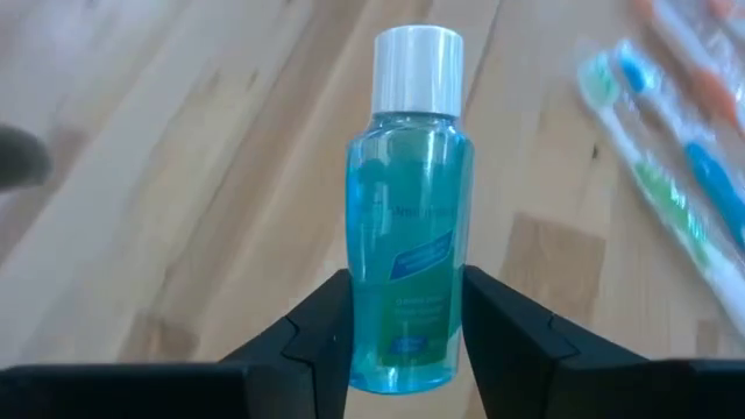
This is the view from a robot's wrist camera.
the white cap width - 0.021 m
